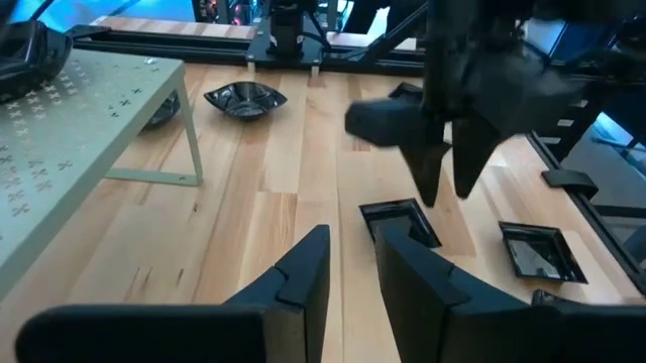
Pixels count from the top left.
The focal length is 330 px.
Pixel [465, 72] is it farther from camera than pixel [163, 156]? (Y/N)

N.

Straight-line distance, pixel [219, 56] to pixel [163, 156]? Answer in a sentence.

A string stretched from pixel [219, 56] to pixel [163, 156] would measure 25.1 cm.

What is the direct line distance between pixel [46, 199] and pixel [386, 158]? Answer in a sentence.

Measured point to point, pixel [46, 199] and pixel [386, 158] are 33.2 cm apart.

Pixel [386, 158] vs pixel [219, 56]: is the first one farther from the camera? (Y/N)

N.

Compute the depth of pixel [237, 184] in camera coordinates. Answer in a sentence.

The distance from the camera to pixel [237, 184] comes out to 35.9 cm.

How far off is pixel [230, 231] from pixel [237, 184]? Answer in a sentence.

In the real scene, pixel [237, 184] and pixel [230, 231] are separated by 6.4 cm, point to point.

